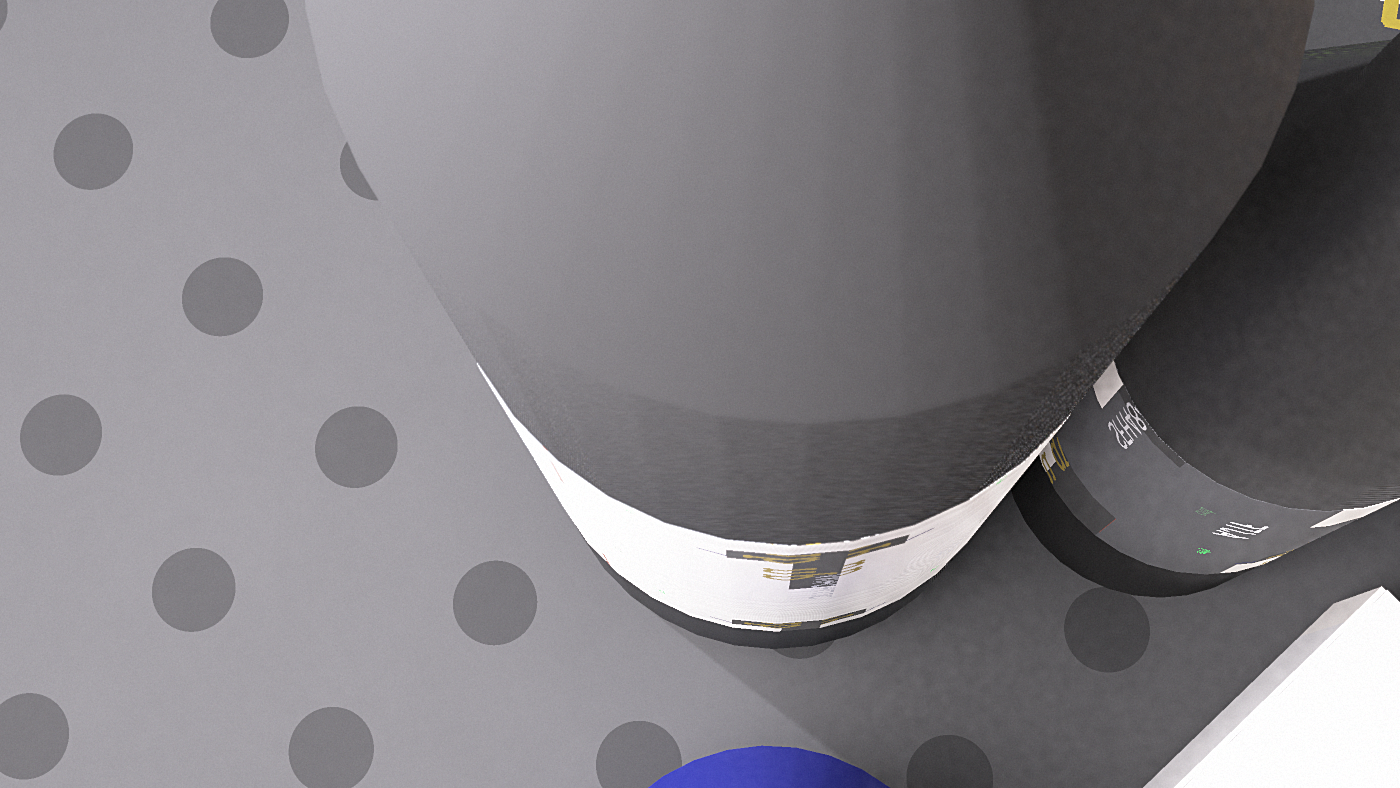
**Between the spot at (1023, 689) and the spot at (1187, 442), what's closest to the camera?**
spot at (1187, 442)

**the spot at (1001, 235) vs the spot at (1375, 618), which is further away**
spot at (1375, 618)

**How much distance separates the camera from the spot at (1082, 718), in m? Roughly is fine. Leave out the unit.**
0.39

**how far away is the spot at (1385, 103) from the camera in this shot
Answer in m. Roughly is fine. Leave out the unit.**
0.21

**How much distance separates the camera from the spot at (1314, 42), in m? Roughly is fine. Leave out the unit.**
0.34

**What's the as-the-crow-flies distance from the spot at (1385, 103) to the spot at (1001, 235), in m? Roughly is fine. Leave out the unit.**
0.08

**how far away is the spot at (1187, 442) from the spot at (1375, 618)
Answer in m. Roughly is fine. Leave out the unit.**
0.11

